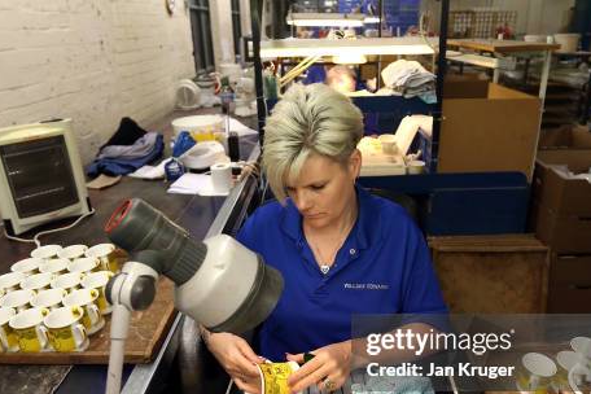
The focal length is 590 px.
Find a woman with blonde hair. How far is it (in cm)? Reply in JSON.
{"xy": [325, 245], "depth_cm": 138.7}
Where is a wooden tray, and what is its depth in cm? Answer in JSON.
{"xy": [99, 342], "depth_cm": 127.5}
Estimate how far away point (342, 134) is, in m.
1.23
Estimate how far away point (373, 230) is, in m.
1.37
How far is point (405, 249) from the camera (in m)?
1.36
